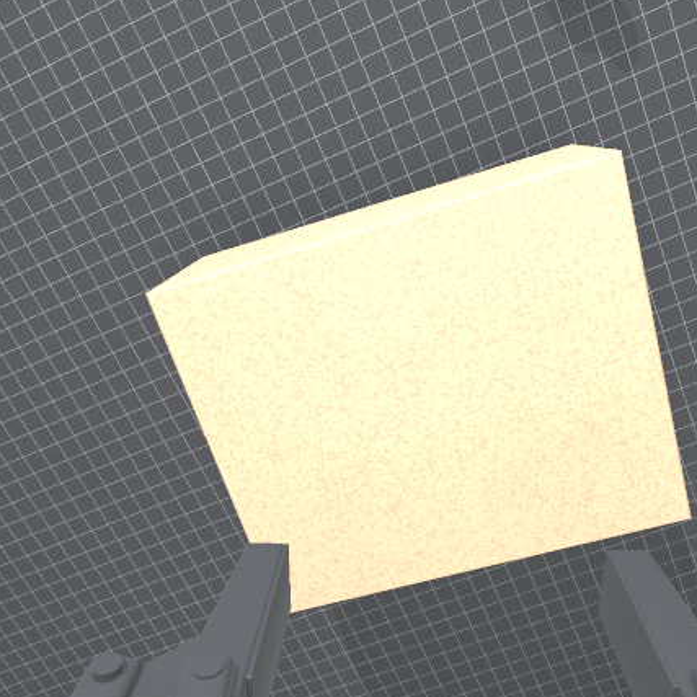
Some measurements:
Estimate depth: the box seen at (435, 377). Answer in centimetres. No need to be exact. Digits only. 25
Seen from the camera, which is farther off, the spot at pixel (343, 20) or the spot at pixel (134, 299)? spot at pixel (134, 299)
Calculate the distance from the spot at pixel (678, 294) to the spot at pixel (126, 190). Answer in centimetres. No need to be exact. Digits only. 25
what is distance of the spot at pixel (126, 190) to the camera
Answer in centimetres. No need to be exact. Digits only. 32
